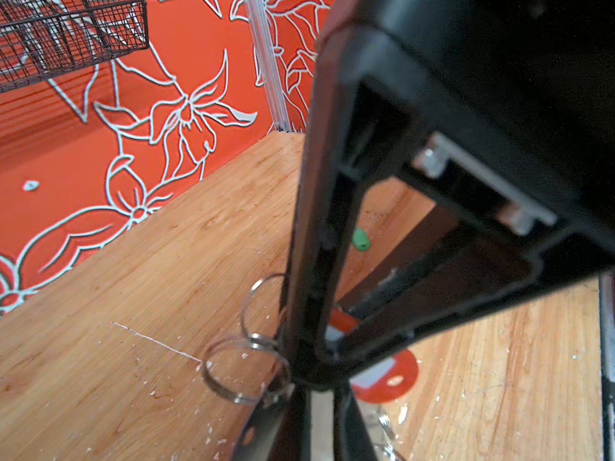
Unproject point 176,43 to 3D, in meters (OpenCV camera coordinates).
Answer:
(-0.275, -0.370, 0.653)

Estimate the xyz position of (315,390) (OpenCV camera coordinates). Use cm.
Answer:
(0.2, 4.2, 9.0)

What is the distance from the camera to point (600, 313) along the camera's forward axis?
311 mm

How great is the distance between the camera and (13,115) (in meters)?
0.481

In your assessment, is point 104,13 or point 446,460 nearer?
point 446,460

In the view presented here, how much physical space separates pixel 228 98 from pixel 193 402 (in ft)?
2.187

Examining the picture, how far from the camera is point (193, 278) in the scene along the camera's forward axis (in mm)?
476

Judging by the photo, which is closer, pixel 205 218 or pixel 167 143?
pixel 205 218

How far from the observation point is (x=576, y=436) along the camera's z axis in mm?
244

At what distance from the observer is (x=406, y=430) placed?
27.3cm

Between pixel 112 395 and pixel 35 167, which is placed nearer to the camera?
pixel 112 395

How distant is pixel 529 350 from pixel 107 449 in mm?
419

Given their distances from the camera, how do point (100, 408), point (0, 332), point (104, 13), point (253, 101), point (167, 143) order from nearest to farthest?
point (100, 408), point (0, 332), point (104, 13), point (167, 143), point (253, 101)

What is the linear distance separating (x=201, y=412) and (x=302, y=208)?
1.081 feet

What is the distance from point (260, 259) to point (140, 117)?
39.5cm

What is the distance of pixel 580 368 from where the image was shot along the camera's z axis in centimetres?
27.9

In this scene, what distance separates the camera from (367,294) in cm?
9.5

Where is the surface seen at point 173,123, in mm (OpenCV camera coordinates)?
(-293, -221, 684)

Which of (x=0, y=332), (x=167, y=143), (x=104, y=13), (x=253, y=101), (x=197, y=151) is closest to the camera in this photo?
(x=0, y=332)

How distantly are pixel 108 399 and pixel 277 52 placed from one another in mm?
799

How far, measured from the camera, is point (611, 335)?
296 mm

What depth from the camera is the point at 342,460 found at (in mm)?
67

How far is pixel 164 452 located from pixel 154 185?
512 millimetres
